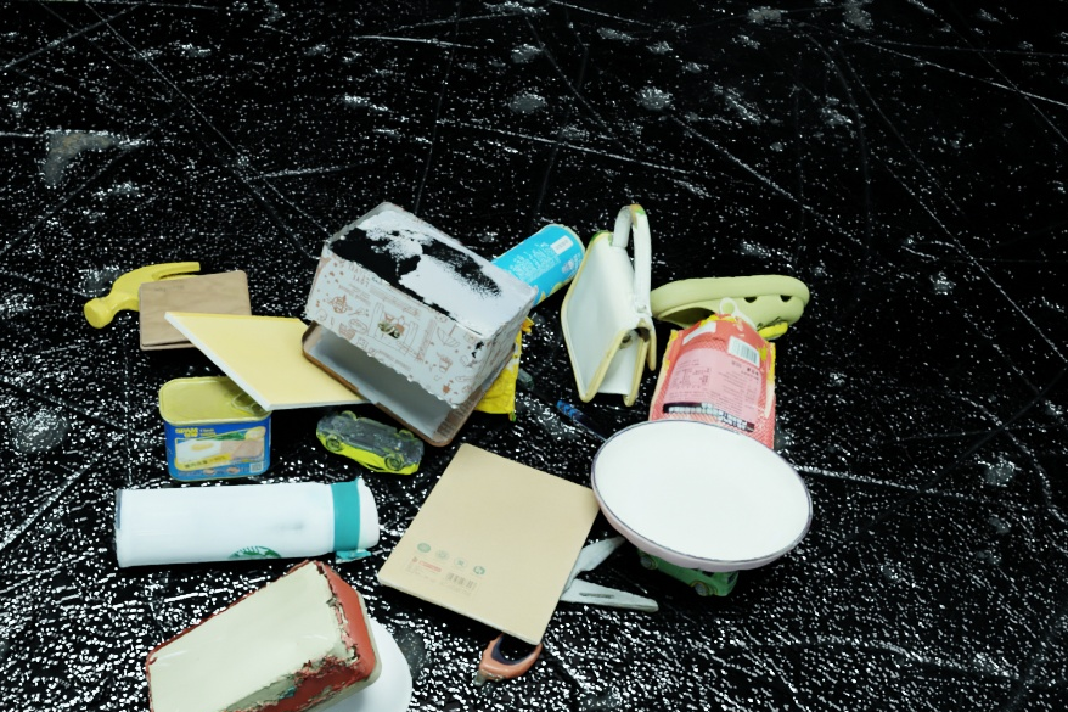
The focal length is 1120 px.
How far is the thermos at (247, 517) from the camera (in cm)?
97.1
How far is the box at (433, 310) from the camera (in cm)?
104.8
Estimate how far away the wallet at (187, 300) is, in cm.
114.5
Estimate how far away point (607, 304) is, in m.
1.106
